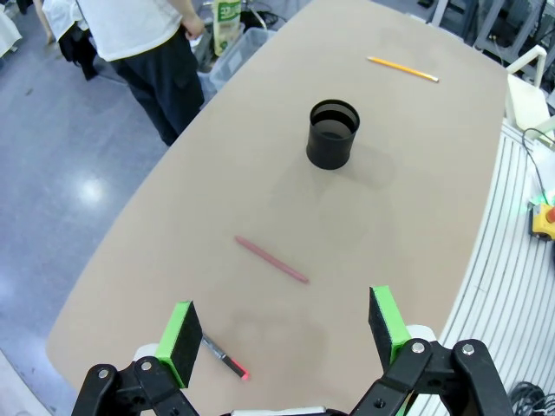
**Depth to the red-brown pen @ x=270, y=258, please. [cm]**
51.1 centimetres

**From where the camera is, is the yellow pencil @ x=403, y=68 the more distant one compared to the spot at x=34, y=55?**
no

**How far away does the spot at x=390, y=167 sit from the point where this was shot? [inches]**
22.3 inches

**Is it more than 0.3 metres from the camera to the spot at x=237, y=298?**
yes

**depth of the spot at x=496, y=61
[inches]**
70.2 inches

